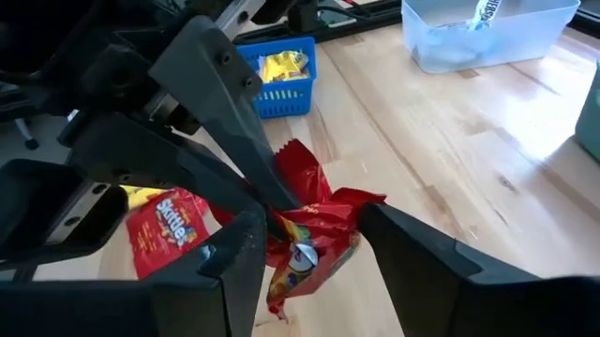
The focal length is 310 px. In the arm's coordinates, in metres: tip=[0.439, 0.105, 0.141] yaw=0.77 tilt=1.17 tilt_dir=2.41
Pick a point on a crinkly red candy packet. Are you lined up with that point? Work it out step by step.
Crinkly red candy packet: pixel (314, 230)
Spot straight below the gripper: (328, 218)
Gap right in the image: about -0.006 m
Gap up in the image: about -0.004 m
Image right, in the arm's axes = (cos(yaw), sin(yaw)) = (cos(0.77), sin(0.77)) = (0.718, 0.696)
Image up, in the arm's axes = (-sin(yaw), cos(yaw)) = (-0.696, 0.718)
Move = gap right * image right + gap up * image up = -0.006 * (0.718, 0.696) + (-0.004) * (-0.696, 0.718) = (-0.002, -0.007) m
Target = tip + move = (0.439, 0.105) + (-0.002, -0.007) = (0.437, 0.098) m
Length of the move = sqrt((-0.002)^2 + (-0.007)^2) = 0.007 m
Lined up (within 0.02 m)? 0.007 < 0.02, so yes
